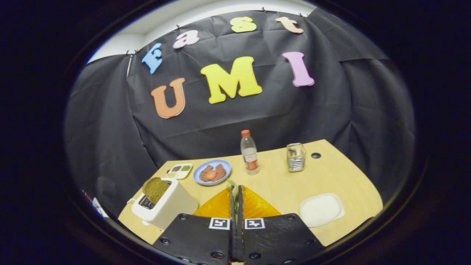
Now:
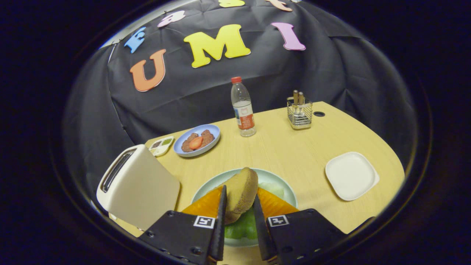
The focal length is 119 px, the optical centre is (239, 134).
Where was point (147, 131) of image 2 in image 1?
[166, 153]
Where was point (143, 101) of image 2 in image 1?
[164, 127]
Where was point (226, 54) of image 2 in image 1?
[240, 92]
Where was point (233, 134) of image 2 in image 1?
[241, 170]
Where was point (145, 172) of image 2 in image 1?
[178, 199]
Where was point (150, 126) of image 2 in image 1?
[169, 149]
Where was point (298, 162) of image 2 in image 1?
[283, 198]
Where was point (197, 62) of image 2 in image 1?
[213, 98]
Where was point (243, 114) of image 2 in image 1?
[249, 160]
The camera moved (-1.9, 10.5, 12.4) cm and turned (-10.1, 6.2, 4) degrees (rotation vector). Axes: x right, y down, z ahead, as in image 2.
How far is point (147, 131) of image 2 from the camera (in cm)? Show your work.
In image 1: (166, 153)
Lens distortion: too large to triangulate
Depth ≈ 69.2 cm
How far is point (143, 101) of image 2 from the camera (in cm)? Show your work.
In image 1: (164, 127)
Lens distortion: too large to triangulate
Depth ≈ 58.3 cm
